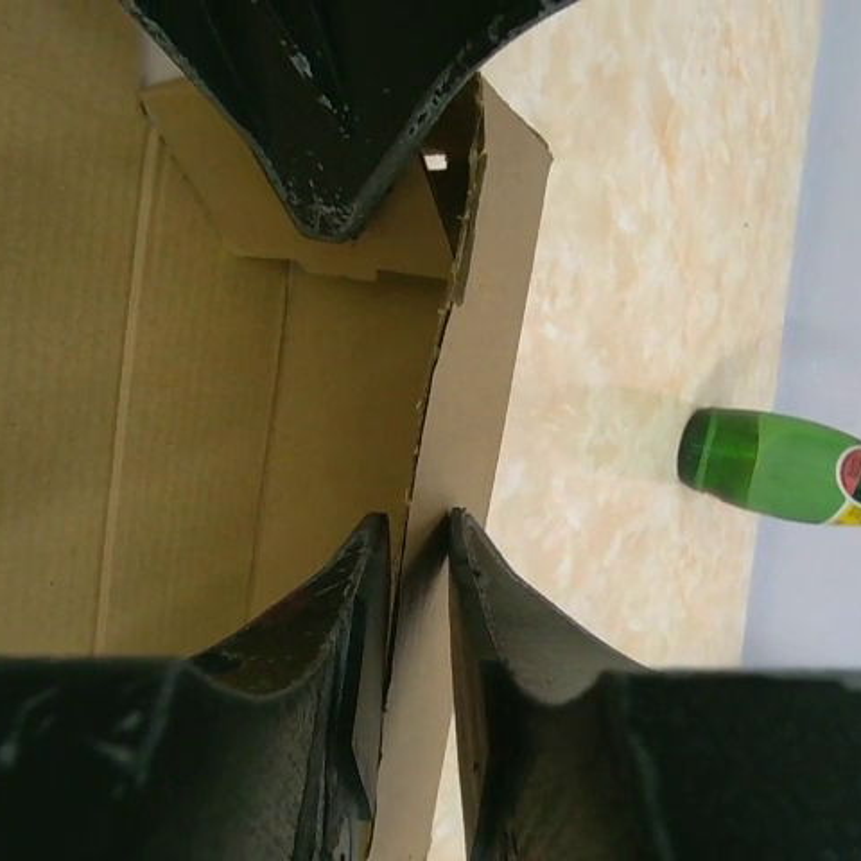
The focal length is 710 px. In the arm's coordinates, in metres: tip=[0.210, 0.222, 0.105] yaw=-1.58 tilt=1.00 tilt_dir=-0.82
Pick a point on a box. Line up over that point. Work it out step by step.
Box: pixel (147, 395)
Where the gripper would land: (190, 452)
Offset right in the picture ≈ -0.012 m
Offset up in the picture ≈ 0.019 m
Picture right, in the arm's axes = (cos(yaw), sin(yaw)) = (cos(-1.58), sin(-1.58)) = (-0.009, -1.000)
Picture up, in the arm's axes = (-sin(yaw), cos(yaw)) = (1.000, -0.009)
Move = offset right * picture right + offset up * picture up = -0.012 * (-0.009, -1.000) + 0.019 * (1.000, -0.009) = (0.019, 0.012) m
Target = tip + move = (0.210, 0.222) + (0.019, 0.012) = (0.229, 0.234) m
Distance to move = sqrt(0.019^2 + 0.012^2) = 0.022 m
Lined up before moving (within 0.02 m)? 0.022 >= 0.02, so no
